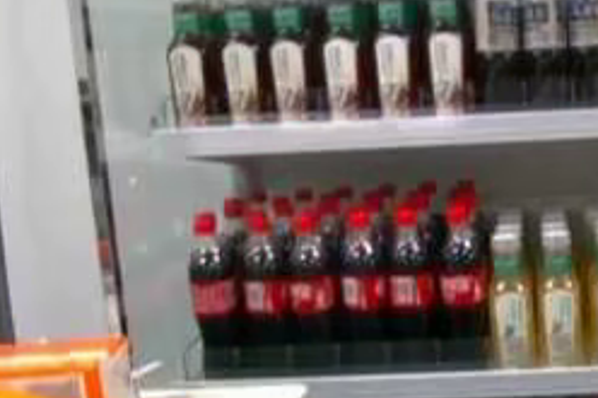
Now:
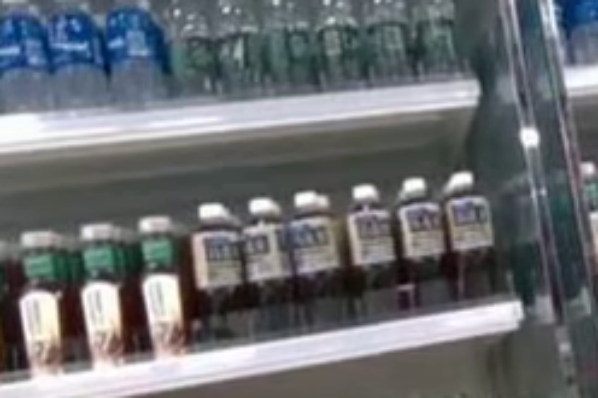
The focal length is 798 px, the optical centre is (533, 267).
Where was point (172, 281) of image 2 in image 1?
[455, 41]
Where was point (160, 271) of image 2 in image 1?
[444, 30]
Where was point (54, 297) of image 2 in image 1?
[352, 46]
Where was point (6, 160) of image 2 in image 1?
out of view
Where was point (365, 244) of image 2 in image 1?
out of view
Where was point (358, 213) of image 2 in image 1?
out of view
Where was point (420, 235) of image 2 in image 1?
out of view
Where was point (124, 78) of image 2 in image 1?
out of view
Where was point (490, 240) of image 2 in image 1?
out of view
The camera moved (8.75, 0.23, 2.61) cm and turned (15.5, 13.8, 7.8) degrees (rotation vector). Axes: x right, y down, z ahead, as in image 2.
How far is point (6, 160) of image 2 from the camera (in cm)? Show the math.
Same point in image 1: out of view, so can't triangulate
Estimated depth ≈ 110.7 cm
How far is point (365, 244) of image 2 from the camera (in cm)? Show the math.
Same point in image 1: out of view, so can't triangulate
Estimated depth ≈ 111.9 cm
